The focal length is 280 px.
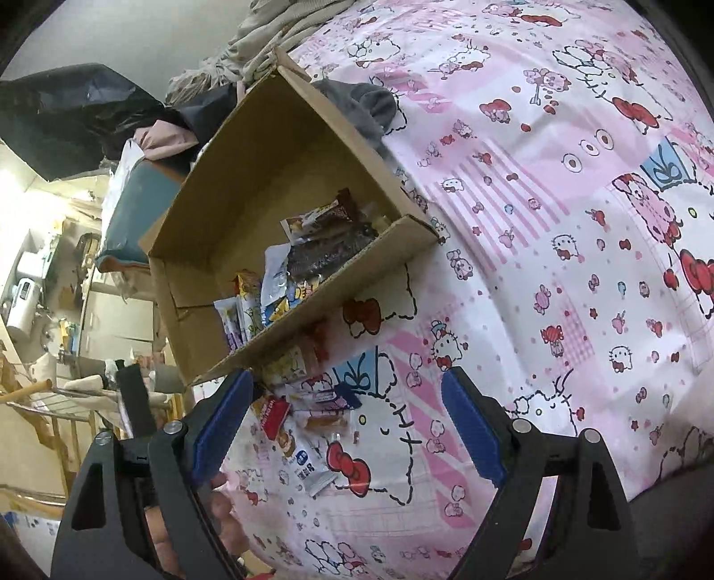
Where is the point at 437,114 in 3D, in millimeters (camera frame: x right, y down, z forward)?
(90, -178, 215)

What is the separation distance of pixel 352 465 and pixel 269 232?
26.2 cm

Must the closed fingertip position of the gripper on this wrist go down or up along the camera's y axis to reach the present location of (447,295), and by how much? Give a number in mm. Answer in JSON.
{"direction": "up", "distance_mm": 38}

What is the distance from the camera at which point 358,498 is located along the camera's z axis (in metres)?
0.197

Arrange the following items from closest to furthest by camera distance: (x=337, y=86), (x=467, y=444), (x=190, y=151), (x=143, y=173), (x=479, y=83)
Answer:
(x=467, y=444)
(x=479, y=83)
(x=337, y=86)
(x=143, y=173)
(x=190, y=151)

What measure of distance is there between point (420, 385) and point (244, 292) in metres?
0.206

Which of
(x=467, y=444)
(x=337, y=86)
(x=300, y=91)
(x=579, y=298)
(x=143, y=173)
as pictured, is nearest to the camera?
(x=467, y=444)

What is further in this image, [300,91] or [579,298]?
[300,91]

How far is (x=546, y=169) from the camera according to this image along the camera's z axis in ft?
0.483

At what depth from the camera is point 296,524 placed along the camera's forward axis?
22.4 cm

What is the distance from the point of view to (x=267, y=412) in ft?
0.836

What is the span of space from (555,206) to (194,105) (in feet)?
3.436

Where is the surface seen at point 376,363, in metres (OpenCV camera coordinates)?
(0.026, 0.056, 0.227)

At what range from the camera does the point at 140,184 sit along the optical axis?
0.618m

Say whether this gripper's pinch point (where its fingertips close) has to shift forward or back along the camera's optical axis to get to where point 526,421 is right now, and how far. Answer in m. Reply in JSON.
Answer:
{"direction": "back", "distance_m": 0.060}

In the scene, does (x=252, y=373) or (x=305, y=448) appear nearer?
(x=305, y=448)

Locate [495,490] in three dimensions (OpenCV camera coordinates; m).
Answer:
(0.102, 0.133, 0.133)

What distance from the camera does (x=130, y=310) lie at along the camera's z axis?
6.953ft

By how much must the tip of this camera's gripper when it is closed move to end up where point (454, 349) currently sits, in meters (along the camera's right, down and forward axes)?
(0.077, 0.002, 0.057)

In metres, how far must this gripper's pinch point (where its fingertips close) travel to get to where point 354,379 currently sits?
0.115

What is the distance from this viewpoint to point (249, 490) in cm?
28.6

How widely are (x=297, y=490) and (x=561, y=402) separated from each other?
26.3 centimetres

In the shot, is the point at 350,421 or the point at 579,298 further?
the point at 350,421

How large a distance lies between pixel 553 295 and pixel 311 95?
8.65 inches

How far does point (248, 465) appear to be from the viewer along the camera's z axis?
298 millimetres

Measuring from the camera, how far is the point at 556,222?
0.141 metres

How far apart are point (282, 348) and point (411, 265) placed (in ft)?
0.501
